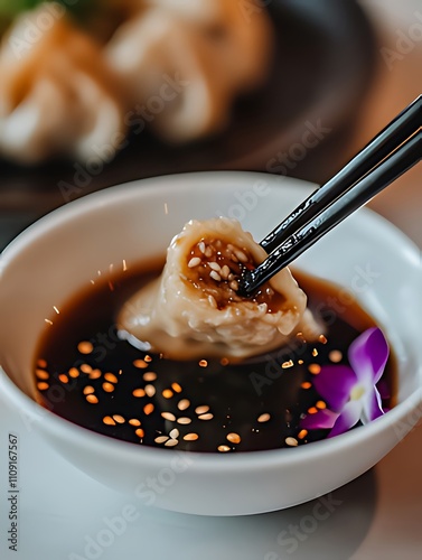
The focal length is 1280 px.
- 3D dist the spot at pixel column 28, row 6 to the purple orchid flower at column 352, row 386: 24.1cm.
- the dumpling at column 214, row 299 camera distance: 34.2cm.
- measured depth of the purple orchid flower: 33.7cm.
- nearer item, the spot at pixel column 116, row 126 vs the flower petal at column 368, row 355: The flower petal at column 368, row 355.
